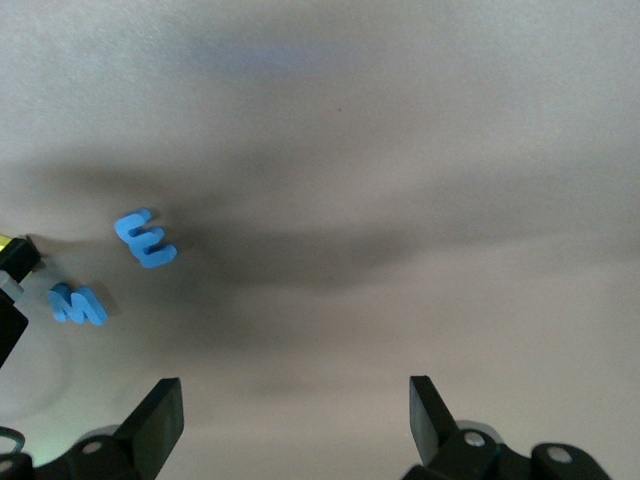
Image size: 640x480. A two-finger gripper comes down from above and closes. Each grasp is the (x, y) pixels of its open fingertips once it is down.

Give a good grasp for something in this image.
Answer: [[120, 246], [176, 226]]

